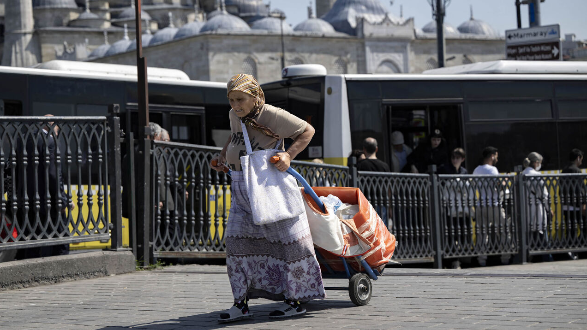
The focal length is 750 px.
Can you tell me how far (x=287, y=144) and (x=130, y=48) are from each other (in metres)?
51.8

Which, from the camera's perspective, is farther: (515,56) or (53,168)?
(515,56)

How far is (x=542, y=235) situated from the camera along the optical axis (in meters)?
10.6

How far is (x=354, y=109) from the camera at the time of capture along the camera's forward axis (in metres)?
12.0

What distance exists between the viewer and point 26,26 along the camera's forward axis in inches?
2705

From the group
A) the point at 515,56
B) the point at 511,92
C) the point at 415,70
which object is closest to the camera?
the point at 511,92

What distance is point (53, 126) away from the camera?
6629mm

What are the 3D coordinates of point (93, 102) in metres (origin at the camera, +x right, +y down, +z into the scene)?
(-3.19, -1.01, 11.98)

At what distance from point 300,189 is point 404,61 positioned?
58.5 m

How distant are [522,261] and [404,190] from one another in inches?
90.6

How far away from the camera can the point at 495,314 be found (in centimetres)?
443

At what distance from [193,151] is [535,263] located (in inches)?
208

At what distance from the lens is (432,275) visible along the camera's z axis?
6.48 metres

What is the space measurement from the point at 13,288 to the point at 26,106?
5618mm

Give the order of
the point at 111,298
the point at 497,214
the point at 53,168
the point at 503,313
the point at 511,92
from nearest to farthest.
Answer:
1. the point at 503,313
2. the point at 111,298
3. the point at 53,168
4. the point at 497,214
5. the point at 511,92

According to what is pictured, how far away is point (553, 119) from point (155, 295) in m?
9.42

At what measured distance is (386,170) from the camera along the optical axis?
378 inches

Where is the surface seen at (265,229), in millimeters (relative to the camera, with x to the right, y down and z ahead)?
(-171, 393, 4578)

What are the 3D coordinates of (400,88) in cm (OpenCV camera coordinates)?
(176, -127, 1235)

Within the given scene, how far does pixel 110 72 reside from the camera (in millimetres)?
12517

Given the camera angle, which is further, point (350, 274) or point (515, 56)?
point (515, 56)

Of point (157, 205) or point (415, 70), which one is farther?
point (415, 70)

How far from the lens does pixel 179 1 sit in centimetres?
7770
